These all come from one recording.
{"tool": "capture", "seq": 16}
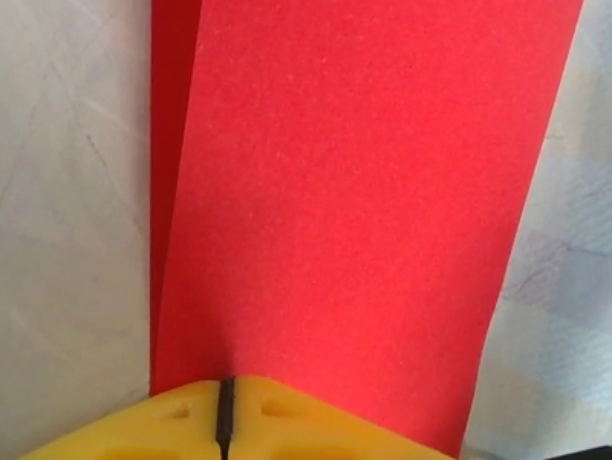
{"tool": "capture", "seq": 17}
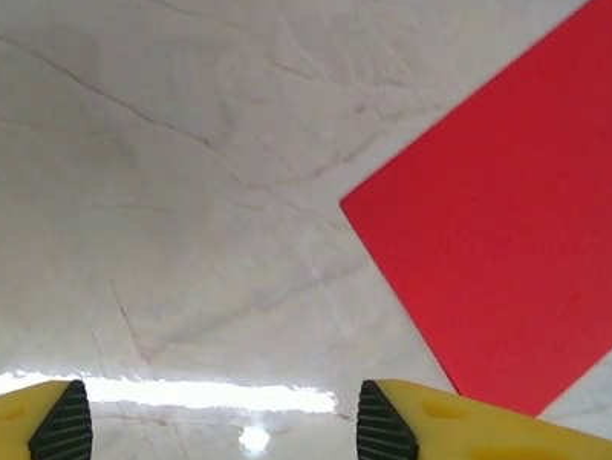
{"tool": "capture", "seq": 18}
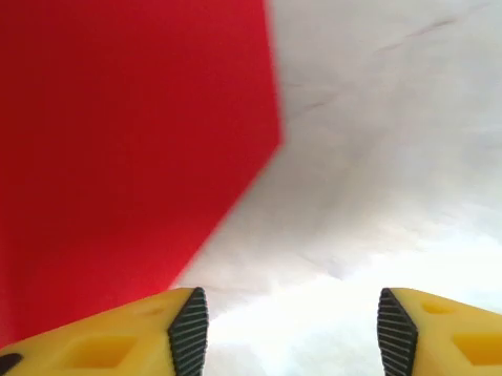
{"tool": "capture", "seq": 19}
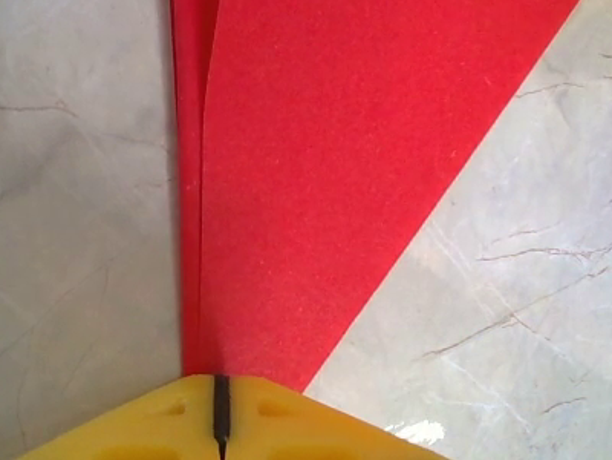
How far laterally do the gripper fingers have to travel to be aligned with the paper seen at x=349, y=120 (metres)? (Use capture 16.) The side-to-side move that centers the gripper on the paper seen at x=349, y=120 is 0.020 m right.
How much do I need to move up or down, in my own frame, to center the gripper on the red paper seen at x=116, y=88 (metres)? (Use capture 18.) In tool coordinates, the vertical delta from the gripper's pointing axis to the red paper seen at x=116, y=88 is 0.034 m up.
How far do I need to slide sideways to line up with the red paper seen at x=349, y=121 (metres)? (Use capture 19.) Compared with the fingertips, the red paper seen at x=349, y=121 sits off to the side by 0.020 m right.
